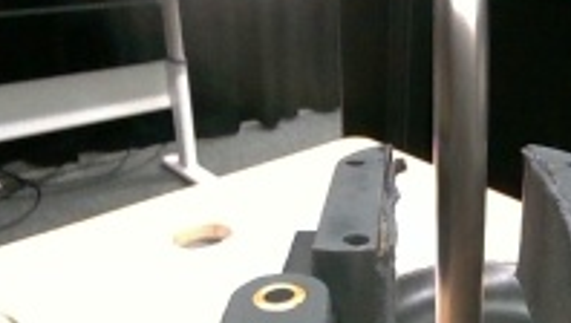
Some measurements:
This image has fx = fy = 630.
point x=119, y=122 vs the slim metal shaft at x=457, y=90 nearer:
the slim metal shaft at x=457, y=90
